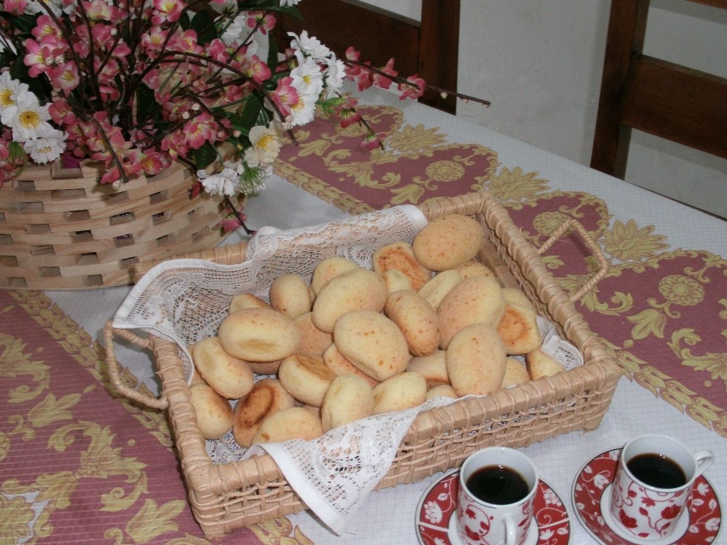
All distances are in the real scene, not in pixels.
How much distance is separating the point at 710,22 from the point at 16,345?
2.70 metres

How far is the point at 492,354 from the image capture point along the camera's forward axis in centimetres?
75

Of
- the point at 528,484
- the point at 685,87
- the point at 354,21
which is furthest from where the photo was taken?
the point at 354,21

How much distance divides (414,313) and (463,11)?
2.60 metres

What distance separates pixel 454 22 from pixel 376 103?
26cm

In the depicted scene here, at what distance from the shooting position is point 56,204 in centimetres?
92

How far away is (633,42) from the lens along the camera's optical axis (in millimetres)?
1364

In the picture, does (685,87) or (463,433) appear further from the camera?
(685,87)

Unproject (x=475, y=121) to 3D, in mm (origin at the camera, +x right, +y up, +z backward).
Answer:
(480, 649, -3243)

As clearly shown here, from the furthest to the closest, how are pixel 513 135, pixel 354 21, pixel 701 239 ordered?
1. pixel 513 135
2. pixel 354 21
3. pixel 701 239

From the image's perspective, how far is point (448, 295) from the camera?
0.84 metres

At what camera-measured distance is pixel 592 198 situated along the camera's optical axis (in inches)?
46.6

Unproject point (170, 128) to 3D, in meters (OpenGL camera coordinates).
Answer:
(-0.22, 0.16, -0.87)

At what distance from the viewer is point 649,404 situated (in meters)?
0.84

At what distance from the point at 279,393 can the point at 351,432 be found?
0.40 feet

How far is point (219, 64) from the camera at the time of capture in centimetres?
75

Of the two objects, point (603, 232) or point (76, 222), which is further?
point (603, 232)

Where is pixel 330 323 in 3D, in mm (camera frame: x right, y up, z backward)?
(-35, -54, -813)

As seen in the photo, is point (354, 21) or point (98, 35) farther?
point (354, 21)

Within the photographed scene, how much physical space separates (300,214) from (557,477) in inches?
22.8

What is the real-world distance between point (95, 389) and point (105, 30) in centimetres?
40

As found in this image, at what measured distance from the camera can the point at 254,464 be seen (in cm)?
65

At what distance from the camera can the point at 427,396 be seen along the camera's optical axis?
2.47ft
